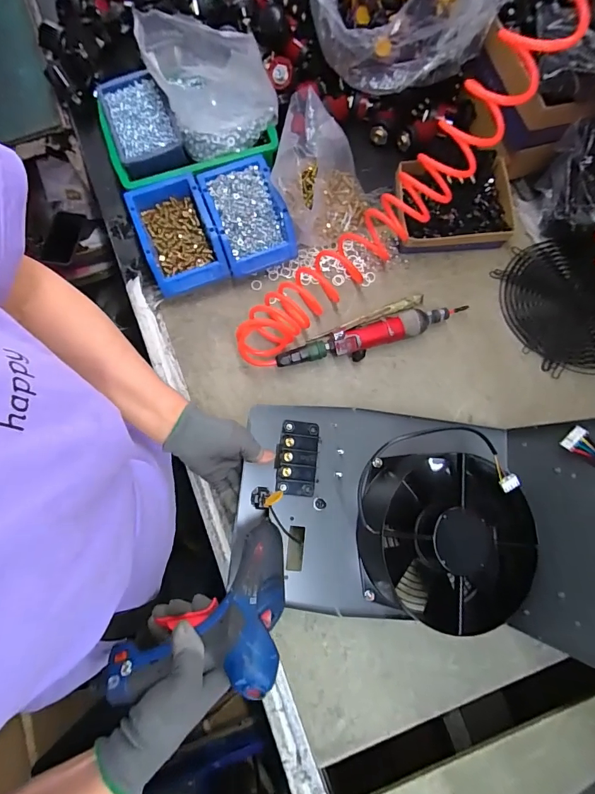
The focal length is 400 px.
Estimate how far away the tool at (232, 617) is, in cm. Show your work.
Edge pixels: (109, 702), (283, 548)
Physical size parallel to the image plane ≈ 22.0 cm
Size in pixels = √((283 − 109)² + (702 − 548)²) = 232 px
Distance = focal length × physical size ÷ size in pixels = 400 × 22.0 ÷ 232 = 37.9 cm
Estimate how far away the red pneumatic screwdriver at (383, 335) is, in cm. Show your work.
Edge pixels: (279, 367), (468, 308)
Physical size parallel to the image plane ≈ 29.6 cm
Size in pixels = √((468 − 279)² + (367 − 308)²) = 198 px
Distance = focal length × physical size ÷ size in pixels = 400 × 29.6 ÷ 198 = 59.8 cm
